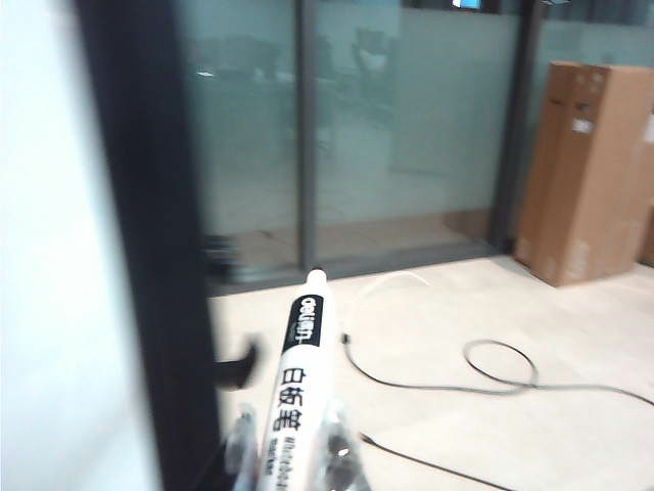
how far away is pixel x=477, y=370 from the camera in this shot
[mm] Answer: roughly 1556mm
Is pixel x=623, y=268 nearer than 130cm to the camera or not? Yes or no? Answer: no
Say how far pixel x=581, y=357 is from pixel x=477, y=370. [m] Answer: roughly 0.401m
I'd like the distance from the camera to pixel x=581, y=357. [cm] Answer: roughly 164.0cm
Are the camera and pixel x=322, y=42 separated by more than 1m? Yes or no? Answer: yes
